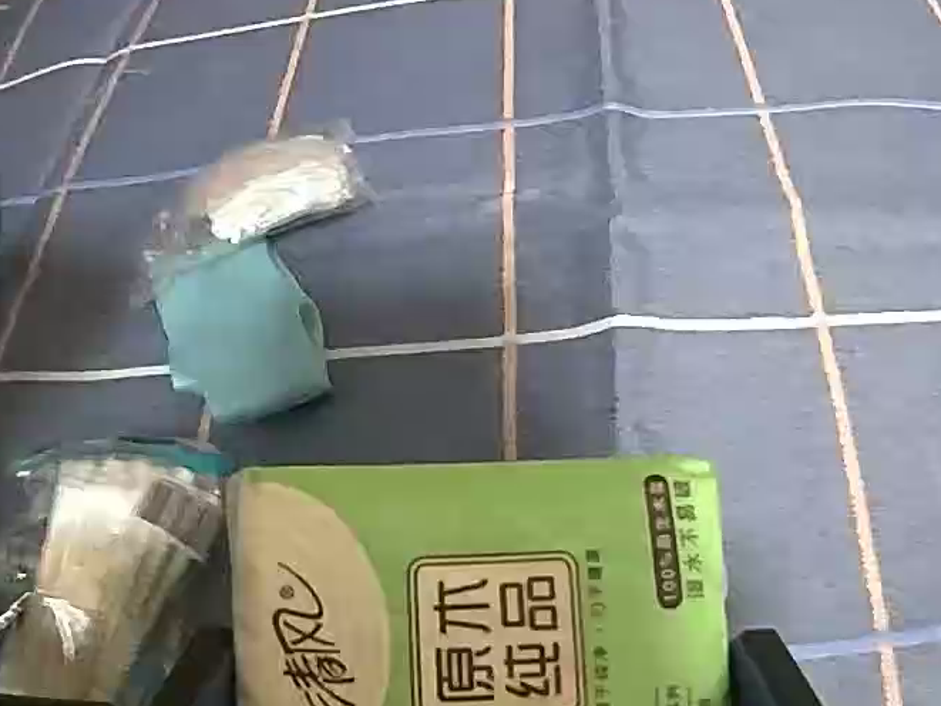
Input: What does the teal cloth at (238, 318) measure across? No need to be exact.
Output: About 0.05 m, judging by the image.
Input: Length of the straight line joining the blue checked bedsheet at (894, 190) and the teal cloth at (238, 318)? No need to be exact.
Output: Estimated: 0.21 m.
